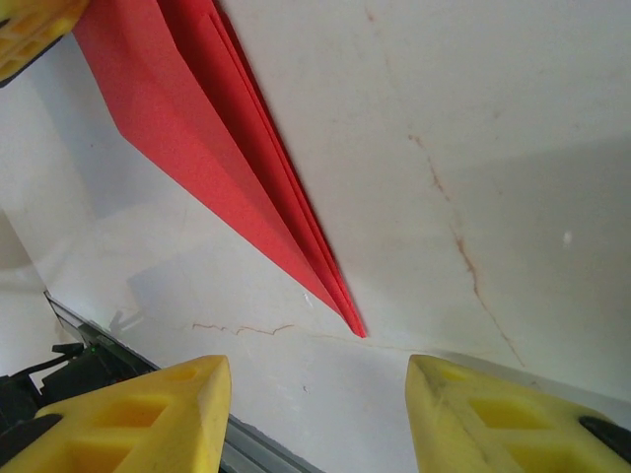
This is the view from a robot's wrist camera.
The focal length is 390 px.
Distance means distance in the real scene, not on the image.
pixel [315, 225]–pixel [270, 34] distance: 5 centimetres
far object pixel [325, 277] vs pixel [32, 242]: pixel [32, 242]
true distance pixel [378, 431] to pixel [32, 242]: 54 centimetres
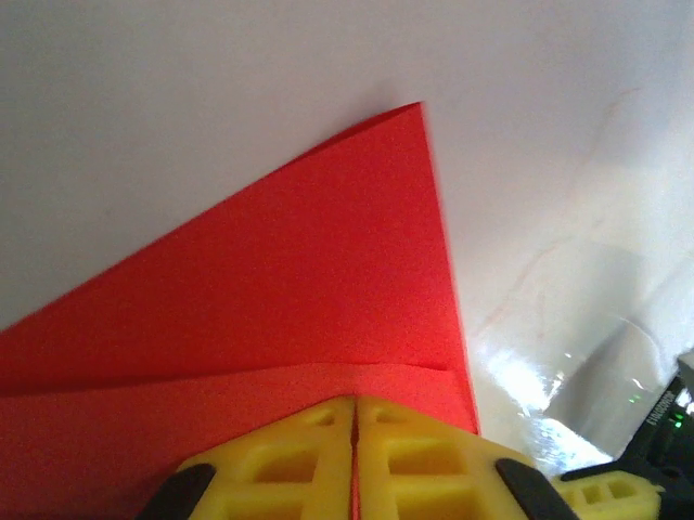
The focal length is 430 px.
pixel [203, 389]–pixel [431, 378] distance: 6 centimetres
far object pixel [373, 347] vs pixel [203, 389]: pixel [373, 347]
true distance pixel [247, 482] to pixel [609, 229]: 16 centimetres
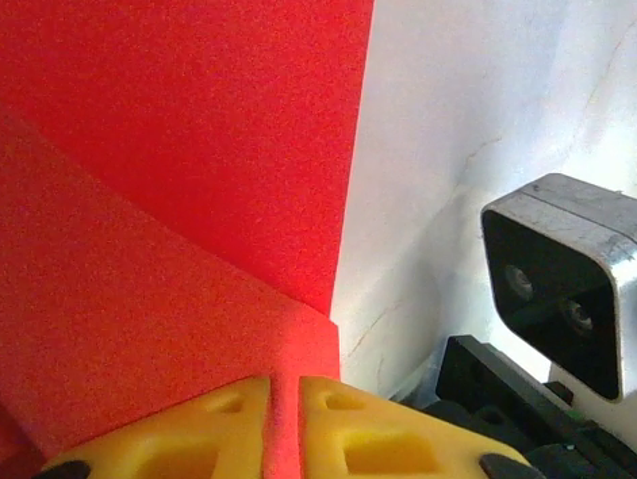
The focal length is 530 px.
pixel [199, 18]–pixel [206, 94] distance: 1 centimetre
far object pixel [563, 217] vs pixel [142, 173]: pixel [563, 217]
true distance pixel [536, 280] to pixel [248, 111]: 10 centimetres
